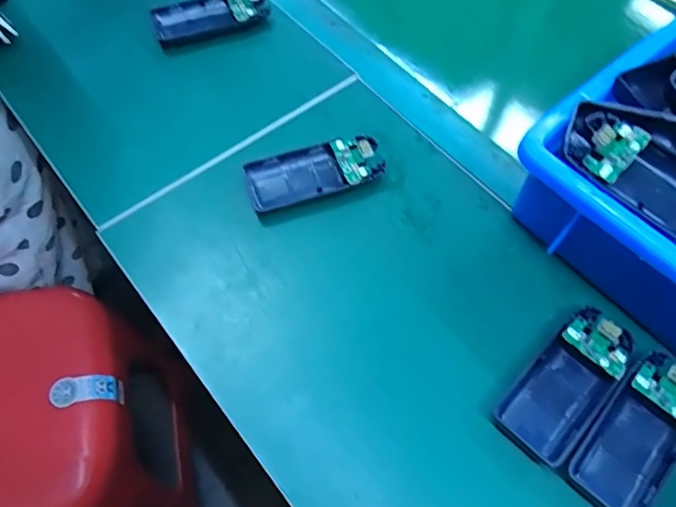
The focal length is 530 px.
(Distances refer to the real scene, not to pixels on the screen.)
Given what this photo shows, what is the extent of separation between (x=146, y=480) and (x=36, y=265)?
331mm

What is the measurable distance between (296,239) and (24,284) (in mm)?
476

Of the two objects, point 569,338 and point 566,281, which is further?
point 566,281

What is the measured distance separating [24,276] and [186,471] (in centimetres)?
42.0

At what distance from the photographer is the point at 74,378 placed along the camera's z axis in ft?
2.003

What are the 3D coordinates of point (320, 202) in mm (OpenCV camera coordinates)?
(-13, -38, 394)

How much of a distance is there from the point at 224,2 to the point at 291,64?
0.081m

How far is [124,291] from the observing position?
1.186 meters

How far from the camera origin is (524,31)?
1223 millimetres

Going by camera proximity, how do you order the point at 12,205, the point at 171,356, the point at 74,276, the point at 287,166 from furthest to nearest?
the point at 171,356, the point at 74,276, the point at 12,205, the point at 287,166

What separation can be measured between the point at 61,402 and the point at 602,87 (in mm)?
611

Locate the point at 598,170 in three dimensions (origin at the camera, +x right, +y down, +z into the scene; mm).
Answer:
(156, -50, 317)

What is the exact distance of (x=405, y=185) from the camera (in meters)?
0.408

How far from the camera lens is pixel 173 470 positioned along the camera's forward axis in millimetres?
833

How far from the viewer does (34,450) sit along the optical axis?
1.872ft

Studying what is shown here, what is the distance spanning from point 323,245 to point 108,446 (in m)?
0.392

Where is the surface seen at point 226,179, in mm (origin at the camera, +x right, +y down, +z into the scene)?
(-84, -56, 398)

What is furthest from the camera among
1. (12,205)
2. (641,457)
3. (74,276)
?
(74,276)

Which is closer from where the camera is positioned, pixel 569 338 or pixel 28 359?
pixel 569 338

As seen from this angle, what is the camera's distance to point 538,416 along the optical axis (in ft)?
1.060

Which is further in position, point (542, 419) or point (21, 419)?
point (21, 419)

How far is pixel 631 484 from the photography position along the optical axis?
30.4cm

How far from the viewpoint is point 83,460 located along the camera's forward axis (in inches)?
22.50
